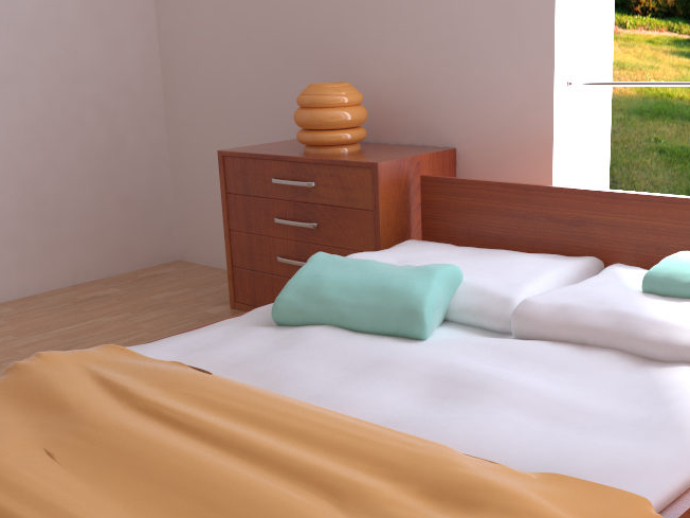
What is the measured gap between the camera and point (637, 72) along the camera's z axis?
15.8 feet

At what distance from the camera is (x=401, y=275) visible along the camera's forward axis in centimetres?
235

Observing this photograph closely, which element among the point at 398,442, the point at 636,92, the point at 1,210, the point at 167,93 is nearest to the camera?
the point at 398,442

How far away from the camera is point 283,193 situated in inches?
132

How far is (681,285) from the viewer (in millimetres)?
2153

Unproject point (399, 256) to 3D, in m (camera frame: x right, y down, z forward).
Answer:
(0.16, -0.01, 2.72)

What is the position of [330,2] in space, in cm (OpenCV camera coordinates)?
(-5, -96, 358)

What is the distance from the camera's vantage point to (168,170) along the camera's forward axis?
4490 millimetres

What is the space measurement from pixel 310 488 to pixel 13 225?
2880 millimetres

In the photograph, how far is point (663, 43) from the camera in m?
4.72

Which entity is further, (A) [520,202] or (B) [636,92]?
(B) [636,92]

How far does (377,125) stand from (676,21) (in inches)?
78.8

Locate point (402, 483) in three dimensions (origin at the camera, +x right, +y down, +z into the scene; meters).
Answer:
(0.09, 0.35, 1.45)

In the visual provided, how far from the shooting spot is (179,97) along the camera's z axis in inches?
171

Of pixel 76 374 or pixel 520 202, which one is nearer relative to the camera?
pixel 76 374

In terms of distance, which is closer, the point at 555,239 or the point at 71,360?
the point at 71,360

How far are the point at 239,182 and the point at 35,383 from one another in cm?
168

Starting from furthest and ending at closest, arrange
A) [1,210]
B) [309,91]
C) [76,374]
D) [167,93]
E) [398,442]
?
1. [167,93]
2. [1,210]
3. [309,91]
4. [76,374]
5. [398,442]

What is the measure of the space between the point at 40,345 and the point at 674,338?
2252 mm

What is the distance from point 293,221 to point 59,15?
1.51 m

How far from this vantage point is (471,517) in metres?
1.32

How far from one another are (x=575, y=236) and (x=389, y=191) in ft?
2.10

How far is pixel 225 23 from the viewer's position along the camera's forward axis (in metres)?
4.01
